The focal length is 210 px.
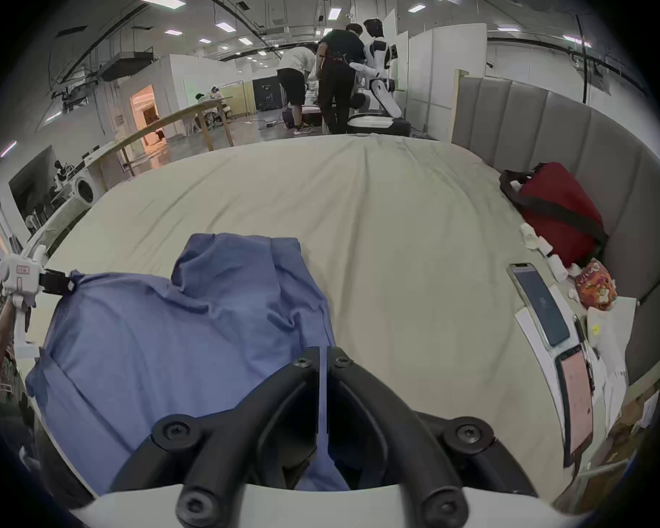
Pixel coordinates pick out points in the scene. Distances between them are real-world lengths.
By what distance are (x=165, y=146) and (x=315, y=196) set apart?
290.28 inches

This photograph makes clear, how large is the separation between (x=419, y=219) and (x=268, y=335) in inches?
11.10

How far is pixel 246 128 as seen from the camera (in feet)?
12.15

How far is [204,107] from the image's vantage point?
114.7 centimetres

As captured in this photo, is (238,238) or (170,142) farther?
(170,142)

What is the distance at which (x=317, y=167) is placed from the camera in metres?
0.48

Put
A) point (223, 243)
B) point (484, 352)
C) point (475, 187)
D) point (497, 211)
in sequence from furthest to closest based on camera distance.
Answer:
point (475, 187), point (497, 211), point (223, 243), point (484, 352)

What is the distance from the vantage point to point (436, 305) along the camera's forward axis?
8.17 inches

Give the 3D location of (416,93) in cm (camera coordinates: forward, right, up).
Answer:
(230.6, 136.7, 265.0)

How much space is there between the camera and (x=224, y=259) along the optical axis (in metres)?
0.22

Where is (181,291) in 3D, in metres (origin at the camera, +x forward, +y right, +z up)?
(0.200, -0.174, -0.033)

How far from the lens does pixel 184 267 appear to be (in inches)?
8.18

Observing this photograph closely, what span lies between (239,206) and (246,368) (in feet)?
1.01

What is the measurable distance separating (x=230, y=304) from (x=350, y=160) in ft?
1.55

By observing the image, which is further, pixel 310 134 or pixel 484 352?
pixel 310 134

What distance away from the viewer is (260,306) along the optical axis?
0.19m

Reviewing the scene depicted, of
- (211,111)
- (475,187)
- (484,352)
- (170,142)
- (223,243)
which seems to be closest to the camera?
(484,352)

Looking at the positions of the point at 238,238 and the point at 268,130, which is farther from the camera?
the point at 268,130

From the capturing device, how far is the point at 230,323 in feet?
0.59

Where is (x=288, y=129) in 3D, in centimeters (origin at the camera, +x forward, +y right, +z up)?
(298.9, -70.0, 228.8)

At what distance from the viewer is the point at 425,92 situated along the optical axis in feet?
6.87

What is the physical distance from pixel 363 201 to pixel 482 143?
0.63 m

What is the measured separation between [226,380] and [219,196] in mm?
391
